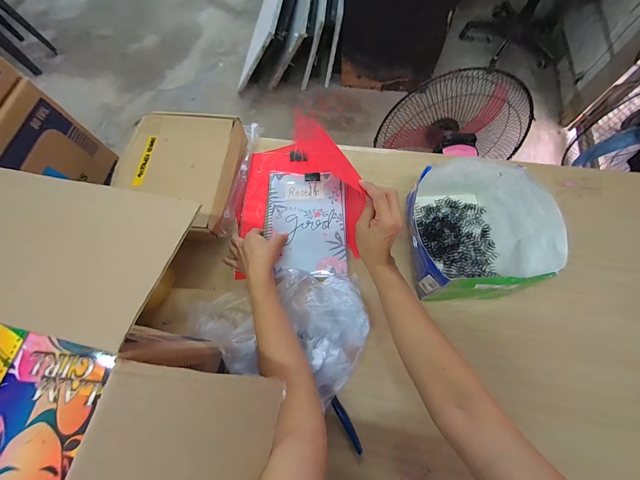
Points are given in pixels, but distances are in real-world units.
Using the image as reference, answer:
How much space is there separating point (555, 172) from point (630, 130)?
18.38 inches

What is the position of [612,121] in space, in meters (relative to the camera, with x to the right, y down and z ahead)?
(1.648, -0.667, 1.530)

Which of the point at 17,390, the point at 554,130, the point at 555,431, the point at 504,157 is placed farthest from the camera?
the point at 554,130

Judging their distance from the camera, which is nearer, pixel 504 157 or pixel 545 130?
pixel 504 157

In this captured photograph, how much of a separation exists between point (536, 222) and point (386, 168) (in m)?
0.304

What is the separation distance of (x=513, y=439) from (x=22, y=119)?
94.7 cm

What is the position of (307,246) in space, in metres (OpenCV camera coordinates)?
(-0.025, 0.012, 0.539)

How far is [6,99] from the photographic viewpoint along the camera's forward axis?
0.514 m

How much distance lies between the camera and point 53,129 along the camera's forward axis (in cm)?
59.8

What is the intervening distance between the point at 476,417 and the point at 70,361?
0.448 meters

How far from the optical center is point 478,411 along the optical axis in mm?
309

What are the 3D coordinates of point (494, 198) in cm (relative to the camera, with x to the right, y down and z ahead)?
(34.8, -8.2, 54.0)

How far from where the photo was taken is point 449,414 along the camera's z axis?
1.052 ft

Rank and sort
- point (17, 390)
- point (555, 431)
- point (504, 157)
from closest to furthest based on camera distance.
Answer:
point (17, 390)
point (555, 431)
point (504, 157)

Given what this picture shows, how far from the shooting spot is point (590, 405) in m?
0.479

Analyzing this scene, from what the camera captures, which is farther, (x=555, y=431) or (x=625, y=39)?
(x=625, y=39)

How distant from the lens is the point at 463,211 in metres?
0.575

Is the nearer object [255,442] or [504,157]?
[255,442]

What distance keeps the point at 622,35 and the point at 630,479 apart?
2.198 m

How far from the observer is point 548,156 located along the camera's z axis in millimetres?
1748

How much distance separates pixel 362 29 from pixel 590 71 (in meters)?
1.491

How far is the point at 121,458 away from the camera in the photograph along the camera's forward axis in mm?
213

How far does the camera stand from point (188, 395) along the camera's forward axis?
251mm
